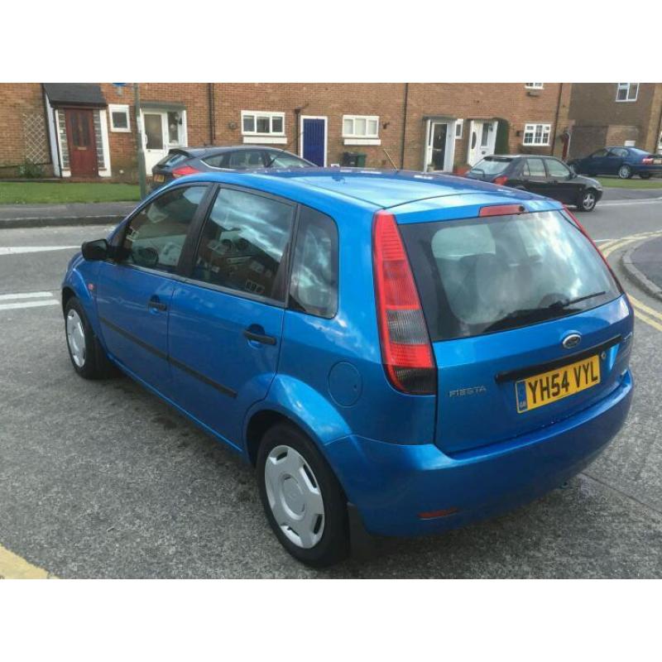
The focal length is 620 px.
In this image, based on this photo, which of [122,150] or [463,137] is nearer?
[122,150]

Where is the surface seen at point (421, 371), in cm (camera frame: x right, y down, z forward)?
(32, 14, 220)

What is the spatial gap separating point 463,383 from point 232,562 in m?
1.32

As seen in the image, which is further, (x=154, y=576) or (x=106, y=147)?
(x=106, y=147)

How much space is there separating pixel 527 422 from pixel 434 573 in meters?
0.81

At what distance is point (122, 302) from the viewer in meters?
3.85

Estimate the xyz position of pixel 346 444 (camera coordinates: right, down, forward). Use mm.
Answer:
(58, 428, 2320)

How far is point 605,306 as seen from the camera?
277cm

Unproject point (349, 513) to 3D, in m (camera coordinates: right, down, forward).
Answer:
(0.07, 0.71, 2.41)

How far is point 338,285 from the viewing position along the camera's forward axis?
2420mm

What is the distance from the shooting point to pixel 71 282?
4.57m

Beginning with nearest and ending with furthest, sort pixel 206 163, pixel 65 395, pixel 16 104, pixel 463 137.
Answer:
pixel 65 395 → pixel 206 163 → pixel 16 104 → pixel 463 137

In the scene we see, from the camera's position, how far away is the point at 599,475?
3459 mm

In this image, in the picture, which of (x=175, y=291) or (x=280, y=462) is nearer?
(x=280, y=462)

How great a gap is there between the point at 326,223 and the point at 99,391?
106 inches

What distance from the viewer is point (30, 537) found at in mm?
2840

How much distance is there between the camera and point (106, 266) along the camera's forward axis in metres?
4.09

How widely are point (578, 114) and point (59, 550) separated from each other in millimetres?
41045

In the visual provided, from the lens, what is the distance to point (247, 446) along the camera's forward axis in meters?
2.94

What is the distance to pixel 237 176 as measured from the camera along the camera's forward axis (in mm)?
3221

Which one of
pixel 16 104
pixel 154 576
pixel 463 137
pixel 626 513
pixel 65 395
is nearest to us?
pixel 154 576

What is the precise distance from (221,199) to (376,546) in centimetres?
188

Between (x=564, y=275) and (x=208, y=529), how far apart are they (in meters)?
2.01
